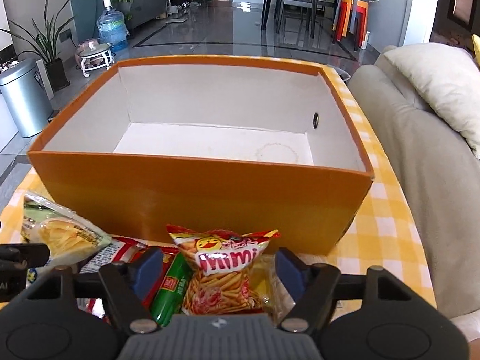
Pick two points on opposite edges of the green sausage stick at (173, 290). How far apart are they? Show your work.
True size ≈ 2.0 cm
Edge pixels: (162, 284), (183, 295)
Size in pixels = √((183 − 162)² + (295 − 284)²) = 24 px
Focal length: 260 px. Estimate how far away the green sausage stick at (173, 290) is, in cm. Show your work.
Distance from the camera = focal length × true size ÷ size in pixels = 260 × 2.0 ÷ 24 = 21.7 cm
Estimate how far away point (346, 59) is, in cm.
192.0
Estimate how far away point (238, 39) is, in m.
2.15
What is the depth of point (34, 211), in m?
0.20
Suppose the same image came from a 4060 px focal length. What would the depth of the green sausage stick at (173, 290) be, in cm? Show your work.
Distance from the camera = focal length × true size ÷ size in pixels = 4060 × 2.0 ÷ 24 = 338.3 cm
